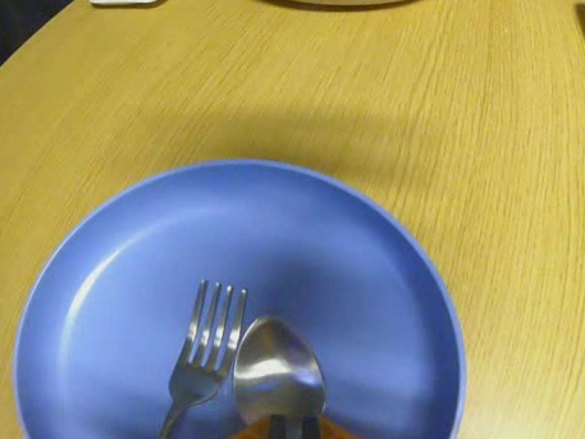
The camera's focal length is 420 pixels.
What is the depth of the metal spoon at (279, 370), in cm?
17.4
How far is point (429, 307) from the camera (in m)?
0.17
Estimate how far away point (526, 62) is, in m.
0.24
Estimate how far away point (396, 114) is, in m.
0.23
